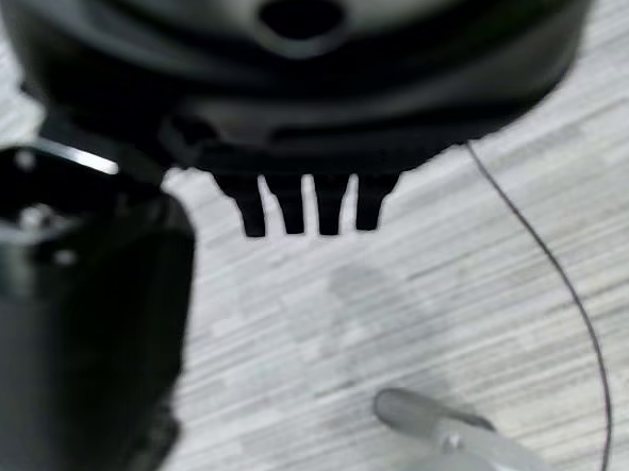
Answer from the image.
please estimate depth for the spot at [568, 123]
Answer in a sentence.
The camera is separated from the spot at [568, 123] by 54.8 centimeters.
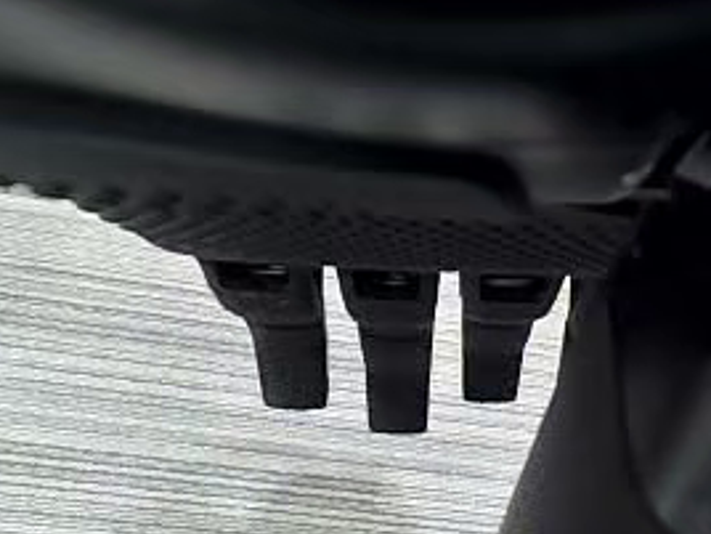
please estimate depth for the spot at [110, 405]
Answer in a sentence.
The camera is separated from the spot at [110, 405] by 64.4 centimeters.
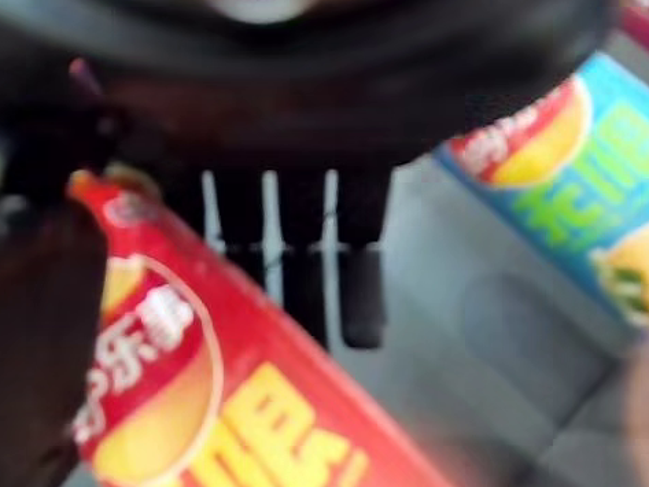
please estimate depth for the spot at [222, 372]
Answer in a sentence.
The camera is separated from the spot at [222, 372] by 8.8 centimeters.
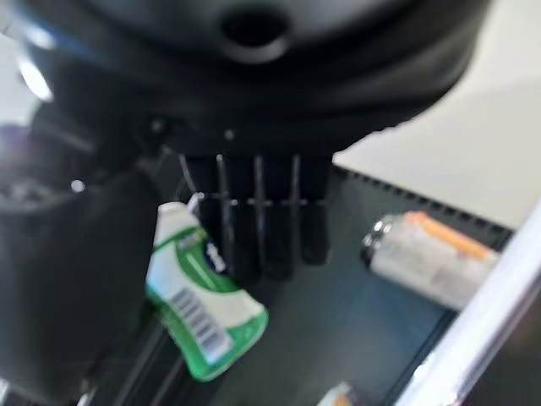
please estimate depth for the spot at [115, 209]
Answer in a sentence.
The camera is separated from the spot at [115, 209] by 6.4 centimeters.
